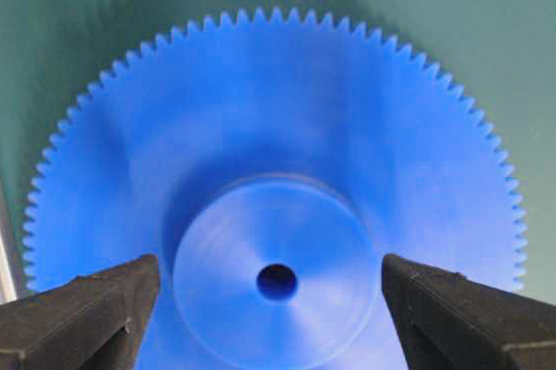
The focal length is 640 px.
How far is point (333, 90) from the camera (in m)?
0.193
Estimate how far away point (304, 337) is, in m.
0.204
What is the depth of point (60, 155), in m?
0.197
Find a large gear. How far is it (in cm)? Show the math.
Position in the image: (274, 231)
Edge pixels: (28, 234), (524, 226)
Size in pixels = √((524 − 28)² + (234 − 226)²) = 496 px
True size ≈ 15.9 cm
Depth = focal length × true size ÷ size in pixels = 640 × 15.9 ÷ 496 = 20.5 cm
